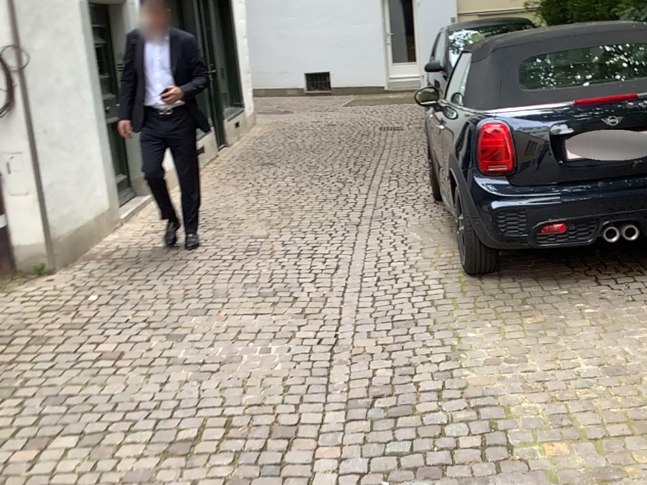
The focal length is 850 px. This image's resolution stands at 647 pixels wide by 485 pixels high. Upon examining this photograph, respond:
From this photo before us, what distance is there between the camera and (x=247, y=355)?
417 centimetres

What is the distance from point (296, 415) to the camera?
347 cm

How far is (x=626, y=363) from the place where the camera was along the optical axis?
3509mm

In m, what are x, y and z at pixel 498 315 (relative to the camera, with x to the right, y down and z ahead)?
(0.88, 0.37, 4.28)

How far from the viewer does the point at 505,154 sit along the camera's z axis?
4567 millimetres

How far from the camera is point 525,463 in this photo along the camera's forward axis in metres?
2.86

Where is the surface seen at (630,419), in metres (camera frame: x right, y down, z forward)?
(1.11, 0.65, 3.04)

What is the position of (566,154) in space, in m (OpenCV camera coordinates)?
(1.32, -0.48, 4.55)

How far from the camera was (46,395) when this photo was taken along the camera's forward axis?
392 centimetres

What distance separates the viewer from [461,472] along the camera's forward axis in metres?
2.87

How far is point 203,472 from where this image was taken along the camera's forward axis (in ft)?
10.2

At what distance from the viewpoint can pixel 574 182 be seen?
4.53 m
